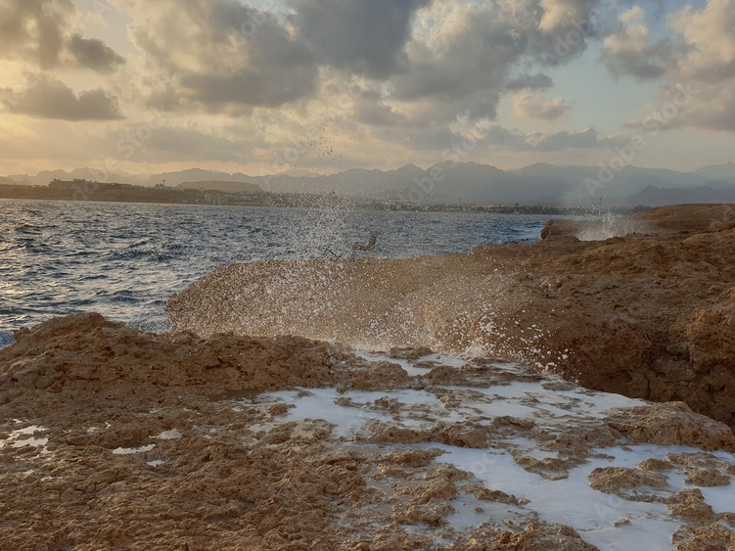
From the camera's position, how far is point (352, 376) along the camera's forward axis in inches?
231

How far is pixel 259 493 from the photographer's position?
3.44 meters

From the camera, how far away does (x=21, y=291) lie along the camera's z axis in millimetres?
16250

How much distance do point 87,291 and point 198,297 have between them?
4.91 metres

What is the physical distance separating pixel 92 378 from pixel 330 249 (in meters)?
27.3

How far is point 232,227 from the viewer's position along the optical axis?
57915 mm

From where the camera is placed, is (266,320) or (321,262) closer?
(266,320)

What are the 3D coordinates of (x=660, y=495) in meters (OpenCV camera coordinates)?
(1.80, 1.35, 3.47)

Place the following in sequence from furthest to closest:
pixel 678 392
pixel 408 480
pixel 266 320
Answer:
pixel 266 320, pixel 678 392, pixel 408 480

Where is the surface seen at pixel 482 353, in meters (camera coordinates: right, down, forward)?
(1.51, 1.04, 7.50)

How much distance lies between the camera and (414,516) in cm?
314

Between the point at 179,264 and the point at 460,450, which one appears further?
the point at 179,264

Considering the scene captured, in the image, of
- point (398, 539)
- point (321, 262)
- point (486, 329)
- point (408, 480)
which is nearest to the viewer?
point (398, 539)

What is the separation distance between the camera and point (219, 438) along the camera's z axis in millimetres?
4229

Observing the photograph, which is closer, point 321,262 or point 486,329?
point 486,329

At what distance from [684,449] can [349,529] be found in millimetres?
2756

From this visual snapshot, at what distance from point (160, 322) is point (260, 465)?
32.3 feet

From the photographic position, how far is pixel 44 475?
3.62m

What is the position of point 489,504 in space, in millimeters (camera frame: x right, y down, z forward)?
(720, 1348, 3335)

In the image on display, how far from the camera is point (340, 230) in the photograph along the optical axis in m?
53.6

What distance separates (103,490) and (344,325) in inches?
283

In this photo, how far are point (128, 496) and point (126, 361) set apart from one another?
8.52ft

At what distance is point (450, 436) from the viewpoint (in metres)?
4.32
